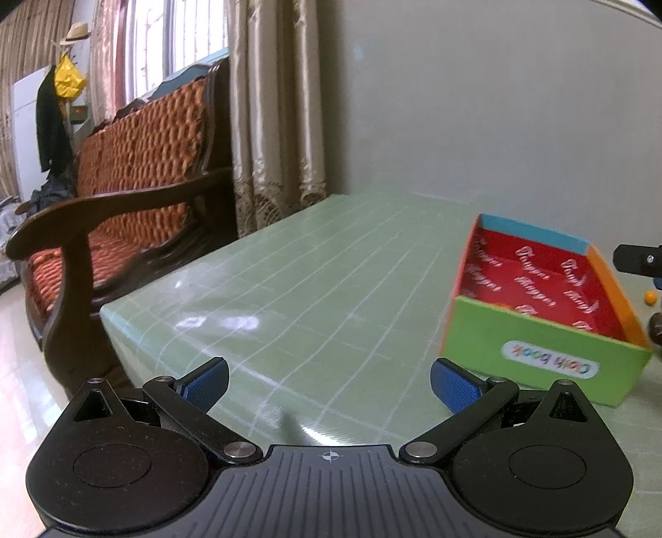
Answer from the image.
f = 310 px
> Tell me the distance between the camera and the point at <239, 165>. In centimeters, please. Number only.
62.0
> Pick the nearer of the point at <172, 198> and the point at <564, 414>.
point at <564, 414>
> In this picture, how far from the camera is the point at <487, 265>? In centimeters, please. Number only.
34.8
> Is the point at <133, 200> nearer than 22 centimetres to the camera or not? Write 1 for yes and 0 for no.
0
> Which one is more distant from the lens: the point at <209, 372> or the point at <466, 75>?
point at <466, 75>
> I'm wondering how far the point at <239, 165> is from the point at <172, 198>. In centimeters, please. Number only.
16.3
